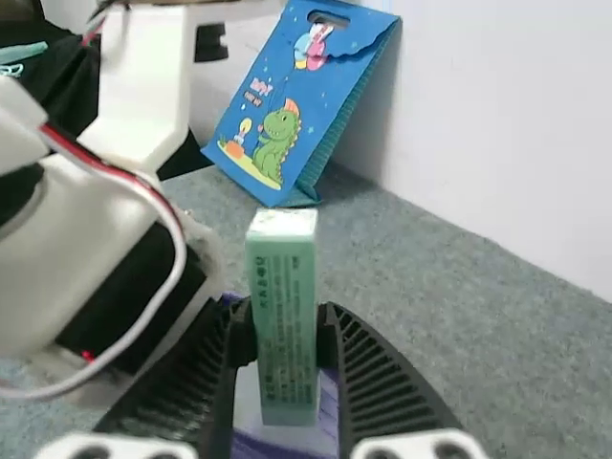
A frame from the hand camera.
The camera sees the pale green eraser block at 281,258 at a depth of 10.8 cm.
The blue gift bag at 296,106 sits 55.5 cm from the camera.
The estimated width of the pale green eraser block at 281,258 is 1.7 cm.
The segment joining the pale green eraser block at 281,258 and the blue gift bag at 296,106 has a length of 47.8 cm.
